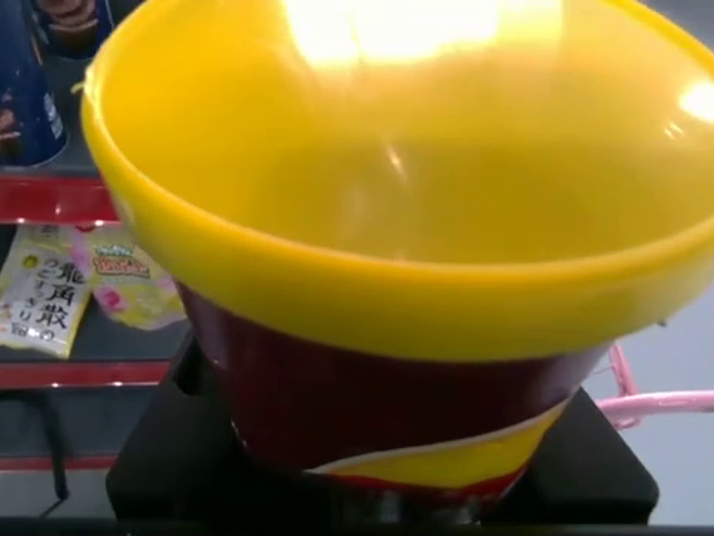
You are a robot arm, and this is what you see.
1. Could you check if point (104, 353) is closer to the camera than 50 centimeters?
nope
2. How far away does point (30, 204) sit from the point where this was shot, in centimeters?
around 35.6 centimeters
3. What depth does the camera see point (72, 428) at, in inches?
around 39.1 inches
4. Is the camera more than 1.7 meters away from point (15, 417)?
nope
